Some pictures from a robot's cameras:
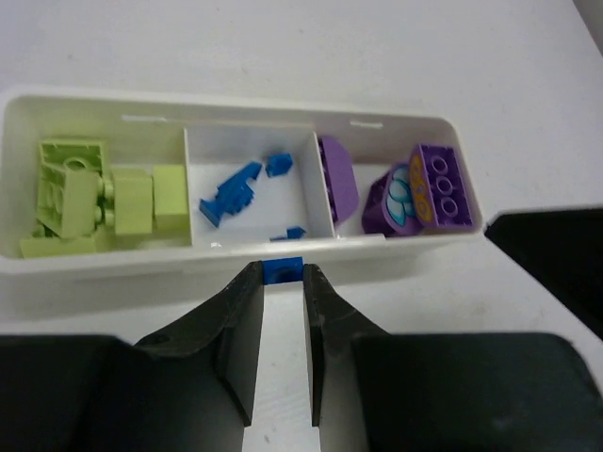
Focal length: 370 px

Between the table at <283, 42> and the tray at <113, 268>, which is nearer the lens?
the tray
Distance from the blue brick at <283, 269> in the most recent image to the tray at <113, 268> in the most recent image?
8.6 centimetres
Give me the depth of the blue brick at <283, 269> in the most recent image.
15.3 centimetres
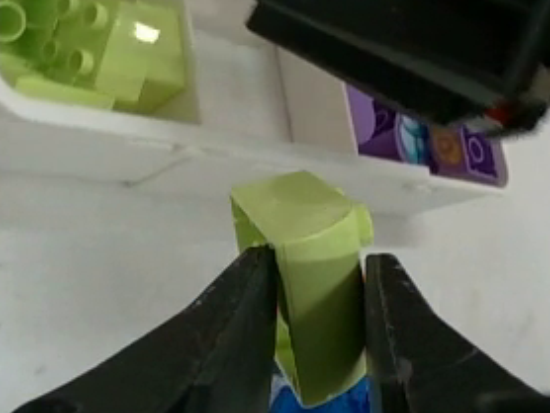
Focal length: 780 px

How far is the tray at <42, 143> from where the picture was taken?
23.7 centimetres
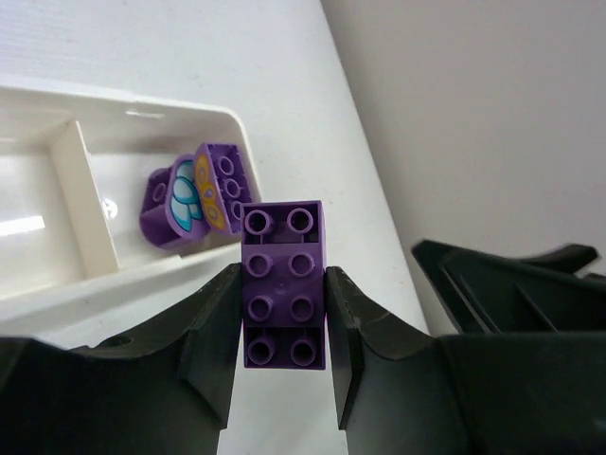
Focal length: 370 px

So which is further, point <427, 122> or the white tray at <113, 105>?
point <427, 122>
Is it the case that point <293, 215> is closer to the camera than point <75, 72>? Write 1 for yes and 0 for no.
1
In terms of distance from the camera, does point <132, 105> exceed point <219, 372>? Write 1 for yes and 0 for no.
1
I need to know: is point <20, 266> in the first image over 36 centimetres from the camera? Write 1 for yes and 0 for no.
0
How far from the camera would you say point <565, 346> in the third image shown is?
3.3 centimetres
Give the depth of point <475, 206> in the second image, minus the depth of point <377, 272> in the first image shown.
20.2 centimetres
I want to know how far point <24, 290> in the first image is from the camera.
21.0 centimetres
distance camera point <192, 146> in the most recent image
28.4 centimetres
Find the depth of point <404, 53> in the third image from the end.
37.4 centimetres
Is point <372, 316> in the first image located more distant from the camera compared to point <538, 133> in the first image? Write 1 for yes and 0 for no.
0
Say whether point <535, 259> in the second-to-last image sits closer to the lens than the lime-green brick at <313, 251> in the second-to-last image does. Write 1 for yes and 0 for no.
0
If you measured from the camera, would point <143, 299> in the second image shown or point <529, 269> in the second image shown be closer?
point <143, 299> in the second image shown
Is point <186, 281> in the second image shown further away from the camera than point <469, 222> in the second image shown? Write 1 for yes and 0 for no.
0
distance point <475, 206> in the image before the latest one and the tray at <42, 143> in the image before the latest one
31.8 centimetres
